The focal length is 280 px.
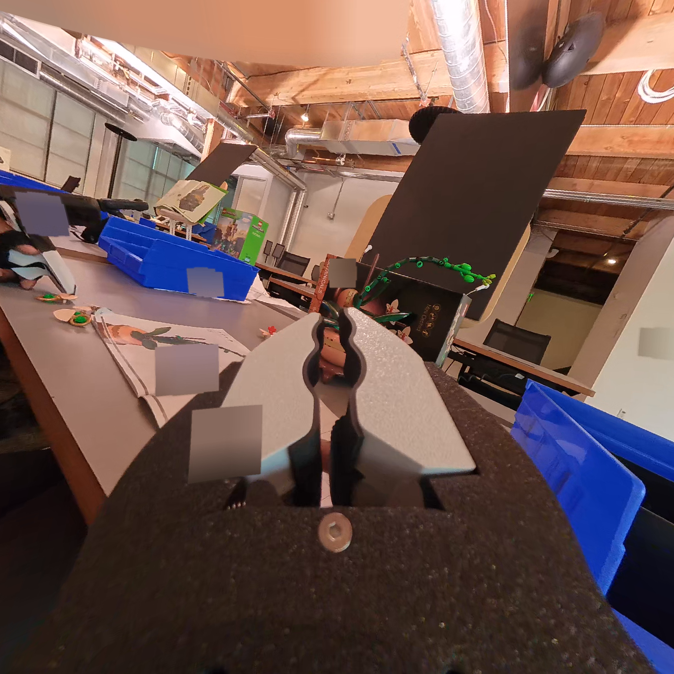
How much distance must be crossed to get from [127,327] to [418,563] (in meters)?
0.433

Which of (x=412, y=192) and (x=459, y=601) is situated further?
(x=412, y=192)

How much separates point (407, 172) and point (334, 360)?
50.5 cm

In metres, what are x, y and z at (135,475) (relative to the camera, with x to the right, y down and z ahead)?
(-0.044, 0.030, 0.061)

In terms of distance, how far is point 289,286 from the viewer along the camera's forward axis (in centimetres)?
250.3

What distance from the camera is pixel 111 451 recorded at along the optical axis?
0.589 ft

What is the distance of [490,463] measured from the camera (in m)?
0.065

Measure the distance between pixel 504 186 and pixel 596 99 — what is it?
3.998 metres

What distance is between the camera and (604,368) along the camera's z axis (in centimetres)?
364.3

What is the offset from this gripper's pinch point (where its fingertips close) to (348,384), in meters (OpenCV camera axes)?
(0.020, 0.087, 0.311)

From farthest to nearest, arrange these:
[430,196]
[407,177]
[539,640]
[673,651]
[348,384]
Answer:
[407,177] > [430,196] > [348,384] > [673,651] > [539,640]

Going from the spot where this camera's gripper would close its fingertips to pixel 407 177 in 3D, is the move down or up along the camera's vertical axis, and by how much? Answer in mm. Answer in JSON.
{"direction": "up", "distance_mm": 358}

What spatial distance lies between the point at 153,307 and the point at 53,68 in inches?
282.80

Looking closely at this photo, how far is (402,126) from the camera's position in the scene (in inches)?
135.27

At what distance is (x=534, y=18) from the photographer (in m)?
1.747

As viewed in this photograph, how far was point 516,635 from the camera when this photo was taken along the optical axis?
3.9cm

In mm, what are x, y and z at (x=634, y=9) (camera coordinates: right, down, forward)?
(2241, -2465, 2130)

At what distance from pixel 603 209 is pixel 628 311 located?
2170 mm

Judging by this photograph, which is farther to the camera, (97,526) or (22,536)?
(22,536)

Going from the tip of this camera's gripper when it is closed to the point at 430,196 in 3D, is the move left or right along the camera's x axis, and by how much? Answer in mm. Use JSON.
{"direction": "right", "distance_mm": 204}

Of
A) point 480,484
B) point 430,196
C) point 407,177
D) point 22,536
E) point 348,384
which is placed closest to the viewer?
point 480,484

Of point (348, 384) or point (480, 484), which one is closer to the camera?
point (480, 484)

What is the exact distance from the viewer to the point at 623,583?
0.548 ft

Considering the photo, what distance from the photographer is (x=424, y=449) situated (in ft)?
0.221

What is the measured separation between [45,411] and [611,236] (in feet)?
23.141

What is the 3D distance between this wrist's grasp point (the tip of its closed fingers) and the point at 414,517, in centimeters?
10.3

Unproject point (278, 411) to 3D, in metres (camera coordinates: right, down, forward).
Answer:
(-0.016, 0.020, 0.077)
